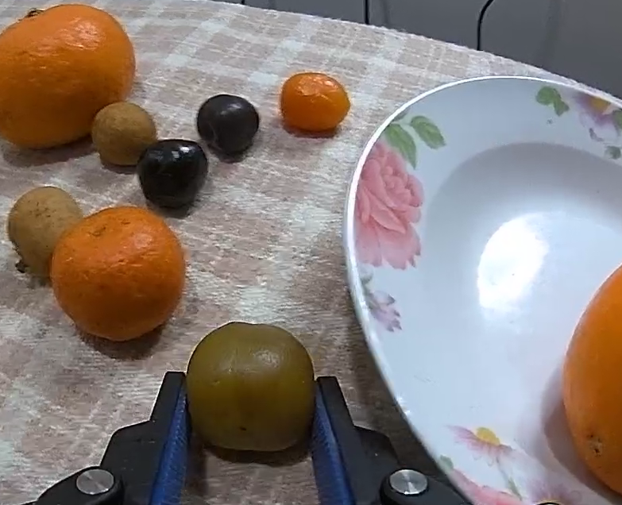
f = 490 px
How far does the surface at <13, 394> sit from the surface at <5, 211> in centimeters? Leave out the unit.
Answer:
8.0
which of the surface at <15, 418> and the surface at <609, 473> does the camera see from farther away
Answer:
surface at <15, 418>
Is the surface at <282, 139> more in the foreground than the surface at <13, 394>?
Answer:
No
